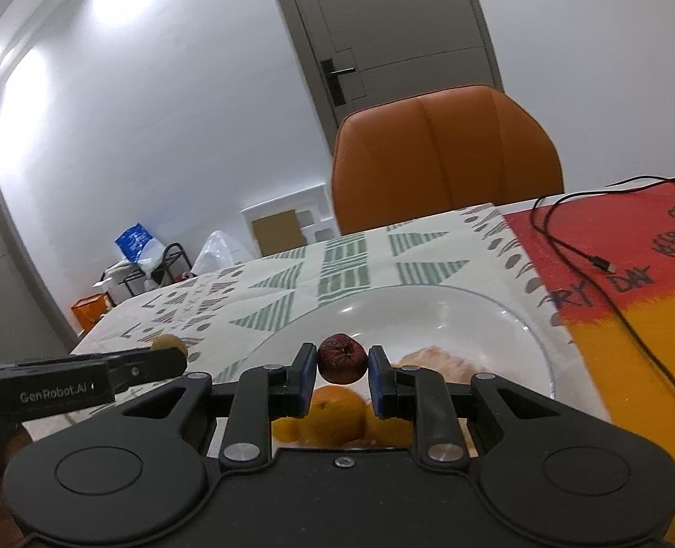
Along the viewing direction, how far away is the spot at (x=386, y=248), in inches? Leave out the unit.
16.2
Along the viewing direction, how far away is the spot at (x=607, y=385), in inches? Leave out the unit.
6.5
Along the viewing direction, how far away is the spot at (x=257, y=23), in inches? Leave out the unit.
50.8
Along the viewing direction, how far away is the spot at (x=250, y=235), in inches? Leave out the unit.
70.0
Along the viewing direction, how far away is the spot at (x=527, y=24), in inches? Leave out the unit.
33.5
